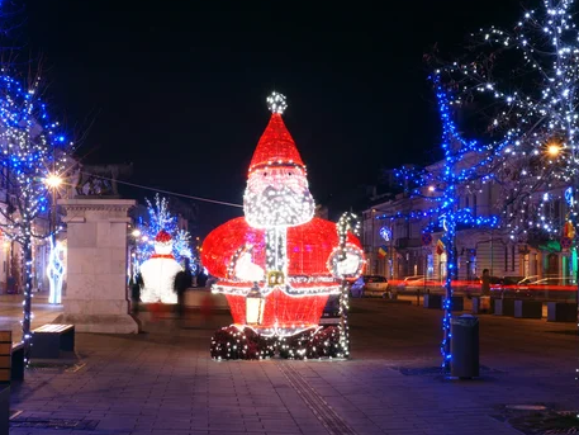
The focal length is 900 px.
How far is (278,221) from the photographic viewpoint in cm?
1560

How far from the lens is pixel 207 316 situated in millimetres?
30834

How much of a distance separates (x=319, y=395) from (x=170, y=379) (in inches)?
97.9

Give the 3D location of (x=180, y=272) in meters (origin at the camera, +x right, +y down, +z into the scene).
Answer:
(-5.14, 2.57, 42.24)

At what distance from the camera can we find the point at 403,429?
9.53m

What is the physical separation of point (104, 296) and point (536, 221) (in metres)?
10.5

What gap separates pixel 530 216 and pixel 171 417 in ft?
41.8

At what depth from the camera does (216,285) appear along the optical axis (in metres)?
16.4

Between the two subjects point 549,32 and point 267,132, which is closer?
point 549,32

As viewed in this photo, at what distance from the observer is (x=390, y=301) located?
47979mm

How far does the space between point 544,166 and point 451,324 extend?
4543 millimetres

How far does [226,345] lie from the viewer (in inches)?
621

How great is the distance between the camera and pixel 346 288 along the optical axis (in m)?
16.3

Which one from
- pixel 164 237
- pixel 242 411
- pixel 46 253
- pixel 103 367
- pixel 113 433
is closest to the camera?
pixel 113 433

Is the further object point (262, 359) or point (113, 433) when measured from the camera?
point (262, 359)

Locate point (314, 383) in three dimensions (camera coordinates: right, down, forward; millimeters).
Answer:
(363, 2385, 12941)

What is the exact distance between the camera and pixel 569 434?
30.1ft

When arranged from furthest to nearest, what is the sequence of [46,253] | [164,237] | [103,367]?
[46,253], [164,237], [103,367]

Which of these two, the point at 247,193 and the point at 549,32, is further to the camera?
the point at 247,193

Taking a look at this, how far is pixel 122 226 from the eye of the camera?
21423 mm

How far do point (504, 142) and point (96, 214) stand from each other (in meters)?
11.3

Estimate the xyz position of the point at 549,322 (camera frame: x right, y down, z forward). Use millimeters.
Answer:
(8366, 3387, 29189)

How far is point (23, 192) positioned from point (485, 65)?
7789 millimetres
